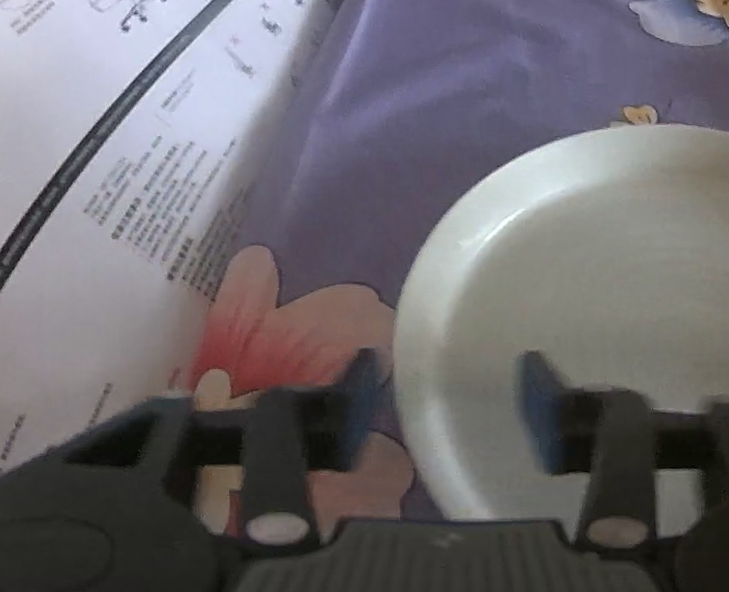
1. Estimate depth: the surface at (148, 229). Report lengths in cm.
about 25.5cm
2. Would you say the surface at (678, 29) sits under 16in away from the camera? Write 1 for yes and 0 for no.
1
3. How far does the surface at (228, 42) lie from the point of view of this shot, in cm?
about 31.9cm
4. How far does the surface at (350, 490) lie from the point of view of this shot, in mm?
about 177mm
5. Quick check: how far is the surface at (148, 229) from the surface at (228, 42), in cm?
about 13.8cm
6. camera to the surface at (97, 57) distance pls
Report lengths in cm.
about 25.5cm
